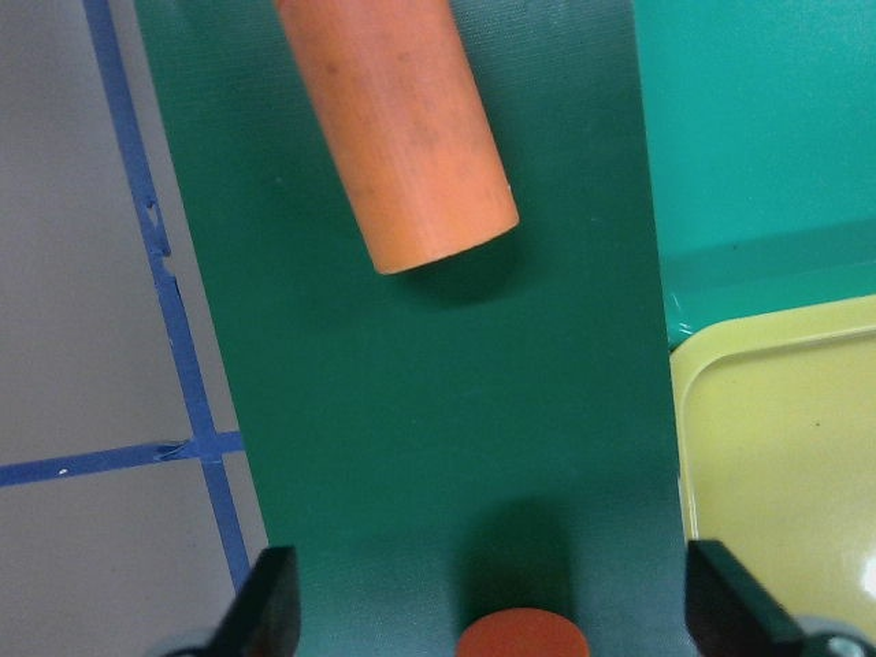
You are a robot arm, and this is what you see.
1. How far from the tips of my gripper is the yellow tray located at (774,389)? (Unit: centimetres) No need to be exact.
approx. 20 centimetres
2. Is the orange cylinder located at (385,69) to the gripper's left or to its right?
left
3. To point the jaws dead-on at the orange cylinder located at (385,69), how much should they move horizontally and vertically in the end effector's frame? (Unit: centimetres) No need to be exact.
left 3 centimetres and up 12 centimetres
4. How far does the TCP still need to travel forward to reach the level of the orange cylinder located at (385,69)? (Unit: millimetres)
approx. 13 millimetres
